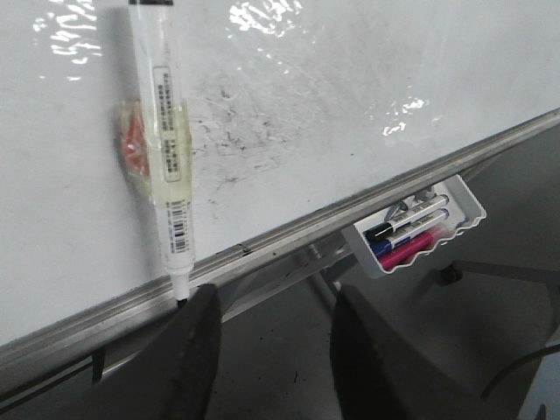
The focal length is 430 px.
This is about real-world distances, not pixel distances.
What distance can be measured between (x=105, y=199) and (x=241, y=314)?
99.0cm

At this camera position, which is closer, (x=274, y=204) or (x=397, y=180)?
(x=274, y=204)

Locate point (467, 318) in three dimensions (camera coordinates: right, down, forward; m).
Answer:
(0.597, 0.402, 1.389)

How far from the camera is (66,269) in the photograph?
7.26 inches

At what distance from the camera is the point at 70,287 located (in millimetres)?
188

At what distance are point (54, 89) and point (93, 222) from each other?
2.23 inches

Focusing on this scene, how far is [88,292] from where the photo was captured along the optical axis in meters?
0.194

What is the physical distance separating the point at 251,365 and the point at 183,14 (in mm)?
1015

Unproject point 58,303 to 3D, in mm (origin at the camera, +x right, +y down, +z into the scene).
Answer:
(-95, 47, 187)

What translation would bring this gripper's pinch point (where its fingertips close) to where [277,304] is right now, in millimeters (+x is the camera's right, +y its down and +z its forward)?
(-7, 273, 1057)

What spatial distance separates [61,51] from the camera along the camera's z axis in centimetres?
15.9

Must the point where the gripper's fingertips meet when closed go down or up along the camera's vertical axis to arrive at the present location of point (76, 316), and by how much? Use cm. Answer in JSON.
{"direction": "down", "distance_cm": 2.2}

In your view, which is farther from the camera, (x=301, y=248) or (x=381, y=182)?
(x=381, y=182)

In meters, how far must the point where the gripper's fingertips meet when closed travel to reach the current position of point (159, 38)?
0.107

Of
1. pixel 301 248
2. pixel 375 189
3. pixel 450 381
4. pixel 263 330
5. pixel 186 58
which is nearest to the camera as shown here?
pixel 450 381

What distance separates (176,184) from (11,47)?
0.238 feet

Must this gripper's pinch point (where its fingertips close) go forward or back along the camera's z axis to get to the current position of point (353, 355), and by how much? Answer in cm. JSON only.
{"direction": "back", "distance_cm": 2.1}

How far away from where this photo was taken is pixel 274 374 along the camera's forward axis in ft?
3.534

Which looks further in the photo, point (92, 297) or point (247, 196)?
point (247, 196)

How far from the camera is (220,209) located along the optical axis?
8.89 inches

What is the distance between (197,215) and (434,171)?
20.7 centimetres

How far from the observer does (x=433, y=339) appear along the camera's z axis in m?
1.304

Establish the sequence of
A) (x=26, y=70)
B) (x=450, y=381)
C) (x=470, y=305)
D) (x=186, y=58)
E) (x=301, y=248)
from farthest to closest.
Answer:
(x=470, y=305), (x=301, y=248), (x=186, y=58), (x=26, y=70), (x=450, y=381)

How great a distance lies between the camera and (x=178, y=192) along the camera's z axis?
17.7 cm

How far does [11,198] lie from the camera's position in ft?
0.534

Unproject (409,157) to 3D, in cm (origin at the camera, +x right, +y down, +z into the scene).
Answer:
(9.5, -2.6, 31.9)

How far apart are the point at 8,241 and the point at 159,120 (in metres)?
0.074
